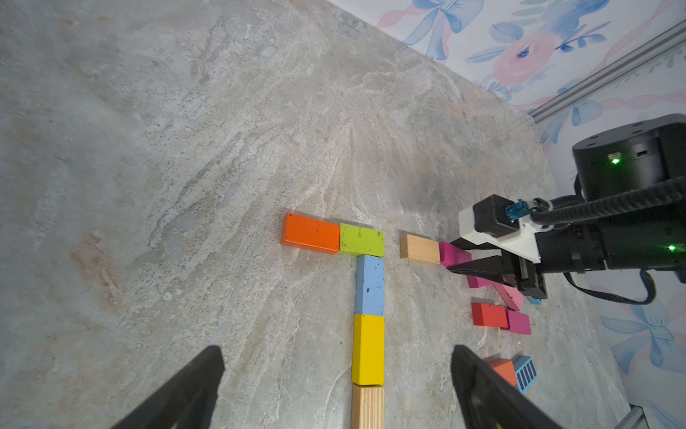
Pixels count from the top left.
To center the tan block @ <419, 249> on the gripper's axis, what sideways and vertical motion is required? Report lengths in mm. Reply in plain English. The gripper should go 107 mm to the right and 88 mm down.
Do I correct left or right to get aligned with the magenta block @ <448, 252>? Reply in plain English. The answer is right.
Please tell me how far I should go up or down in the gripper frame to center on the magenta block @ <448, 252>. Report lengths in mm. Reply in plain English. Shift 104 mm down.
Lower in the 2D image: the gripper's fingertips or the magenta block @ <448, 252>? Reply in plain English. The gripper's fingertips are lower in the 2D image.
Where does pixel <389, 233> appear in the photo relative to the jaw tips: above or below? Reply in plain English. Pixel <389, 233> appears above the jaw tips in the photo.
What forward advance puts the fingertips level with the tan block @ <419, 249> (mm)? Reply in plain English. 202 mm more.
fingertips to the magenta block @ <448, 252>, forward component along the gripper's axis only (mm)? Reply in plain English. 218 mm.
